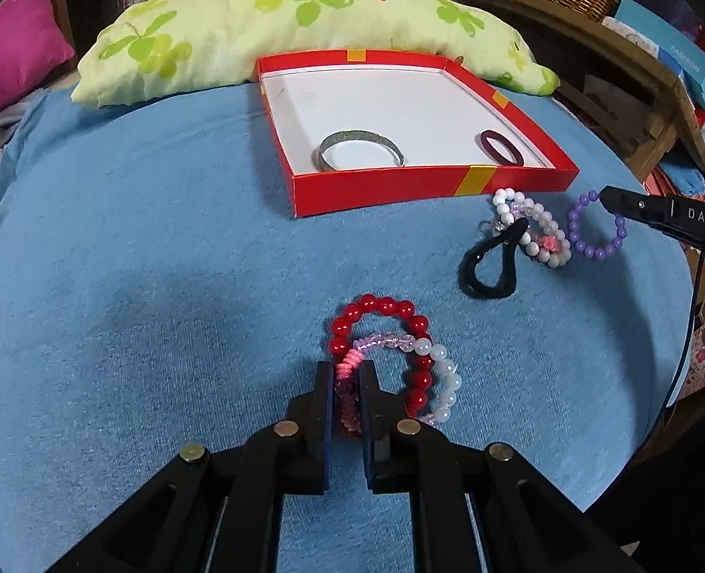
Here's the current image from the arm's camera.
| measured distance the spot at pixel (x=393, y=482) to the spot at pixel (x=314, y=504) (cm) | 6.5 |
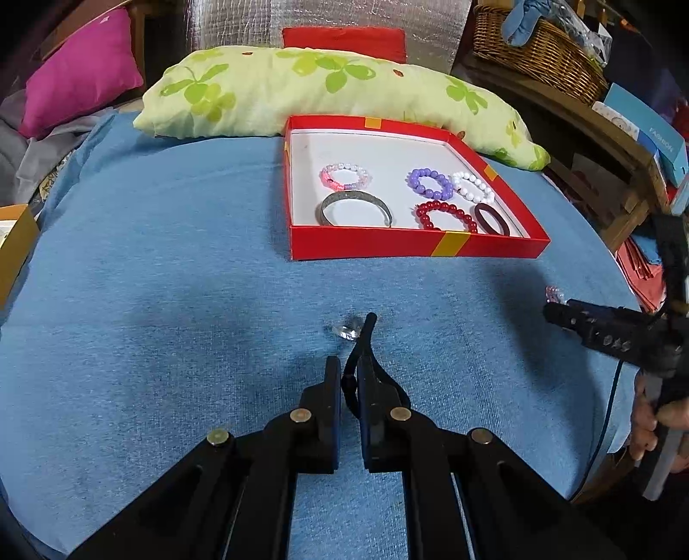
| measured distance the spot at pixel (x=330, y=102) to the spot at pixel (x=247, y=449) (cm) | 40.4 |
